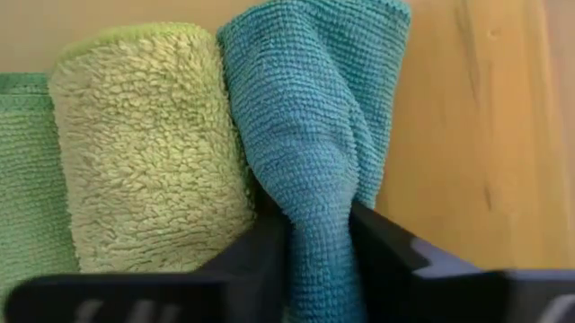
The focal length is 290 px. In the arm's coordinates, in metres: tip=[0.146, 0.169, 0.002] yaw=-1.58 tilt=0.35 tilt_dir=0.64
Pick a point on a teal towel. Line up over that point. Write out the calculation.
Teal towel: at (314, 143)
Going straight down, the gripper lands at: (316, 212)
Error right in the image: about 0.002 m
Error up in the image: about 0.026 m
Image right, in the arm's axes = (cos(yaw), sin(yaw)) = (cos(-1.58), sin(-1.58)) = (-0.009, -1.000)
Image up, in the arm's axes = (-sin(yaw), cos(yaw)) = (1.000, -0.009)
Move = error right * image right + error up * image up = 0.002 * (-0.009, -1.000) + 0.026 * (1.000, -0.009) = (0.026, -0.002) m
Goal = tip + move = (0.146, 0.169) + (0.026, -0.002) = (0.172, 0.167) m
Distance to move = sqrt(0.026^2 + (-0.002)^2) = 0.026 m
Already lined up (within 0.02 m)? 0.026 >= 0.02, so no
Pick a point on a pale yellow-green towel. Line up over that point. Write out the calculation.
Pale yellow-green towel: at (147, 147)
Going straight down, the gripper lands at: (316, 212)
Error right in the image: about -0.048 m
Error up in the image: about 0.025 m
Image right, in the arm's axes = (cos(yaw), sin(yaw)) = (cos(-1.58), sin(-1.58)) = (-0.009, -1.000)
Image up, in the arm's axes = (-sin(yaw), cos(yaw)) = (1.000, -0.009)
Move = error right * image right + error up * image up = -0.048 * (-0.009, -1.000) + 0.025 * (1.000, -0.009) = (0.025, 0.048) m
Goal = tip + move = (0.146, 0.169) + (0.025, 0.048) = (0.171, 0.217) m
Distance to move = sqrt(0.025^2 + 0.048^2) = 0.054 m
Already lined up (within 0.02 m)? 0.054 >= 0.02, so no
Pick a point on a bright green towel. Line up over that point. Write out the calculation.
Bright green towel: at (26, 170)
Going straight down, the gripper lands at: (316, 212)
Error right in the image: about -0.108 m
Error up in the image: about 0.014 m
Image right, in the arm's axes = (cos(yaw), sin(yaw)) = (cos(-1.58), sin(-1.58)) = (-0.009, -1.000)
Image up, in the arm's axes = (-sin(yaw), cos(yaw)) = (1.000, -0.009)
Move = error right * image right + error up * image up = -0.108 * (-0.009, -1.000) + 0.014 * (1.000, -0.009) = (0.015, 0.108) m
Goal = tip + move = (0.146, 0.169) + (0.015, 0.108) = (0.161, 0.277) m
Distance to move = sqrt(0.015^2 + 0.108^2) = 0.109 m
Already lined up (within 0.02 m)? 0.109 >= 0.02, so no
